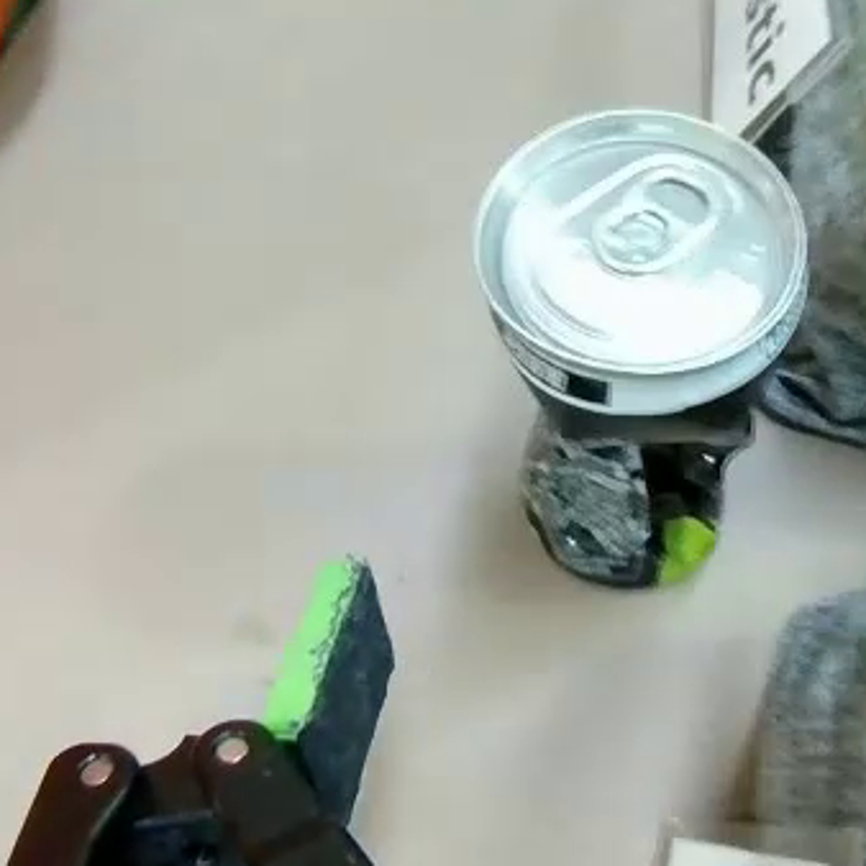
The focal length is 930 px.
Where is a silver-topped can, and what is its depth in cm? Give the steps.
Position in the image: (641, 260)
Opposite edges: (520, 371), (800, 312)
Span in the image = √((800 − 520)² + (371 − 312)²) = 286 px
True span ≈ 4.6 cm
Depth = focal length × true span / span in the image = 930 × 4.6 / 286 = 15.0 cm
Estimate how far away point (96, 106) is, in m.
0.339
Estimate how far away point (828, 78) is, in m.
0.243
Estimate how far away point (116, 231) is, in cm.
30.9
